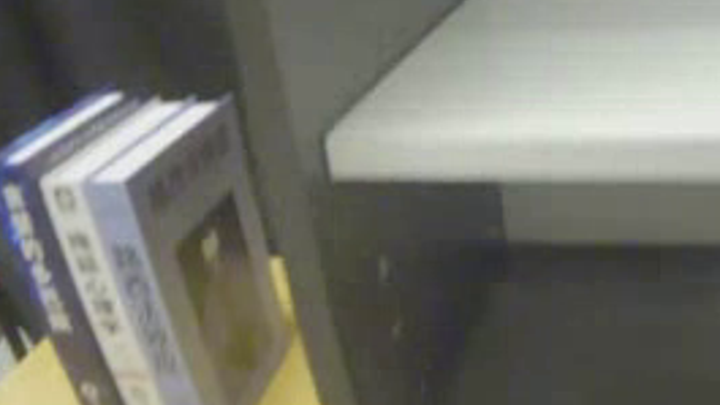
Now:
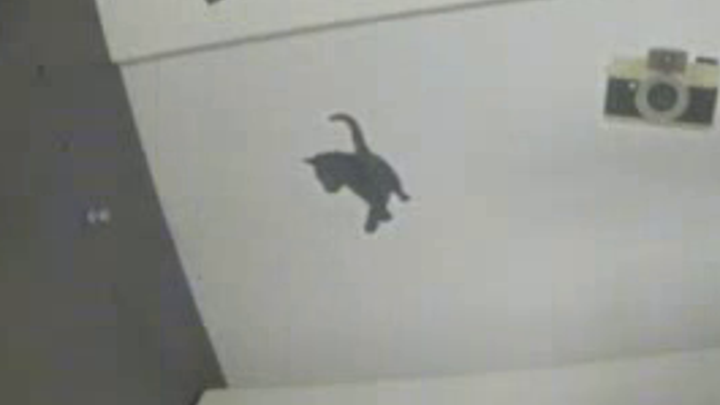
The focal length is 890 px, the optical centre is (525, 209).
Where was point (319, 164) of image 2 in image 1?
out of view
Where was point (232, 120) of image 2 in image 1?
out of view
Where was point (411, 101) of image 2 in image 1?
out of view
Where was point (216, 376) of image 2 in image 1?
out of view
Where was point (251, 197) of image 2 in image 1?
out of view
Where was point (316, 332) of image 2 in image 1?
out of view
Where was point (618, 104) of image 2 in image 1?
out of view
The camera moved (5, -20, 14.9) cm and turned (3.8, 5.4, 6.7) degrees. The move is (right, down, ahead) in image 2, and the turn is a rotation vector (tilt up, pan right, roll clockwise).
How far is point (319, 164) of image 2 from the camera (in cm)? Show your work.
Match in image 1: out of view, so can't triangulate
Depth ≈ 34.4 cm
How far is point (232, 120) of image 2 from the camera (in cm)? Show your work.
Match in image 1: out of view, so can't triangulate
Depth ≈ 33.8 cm
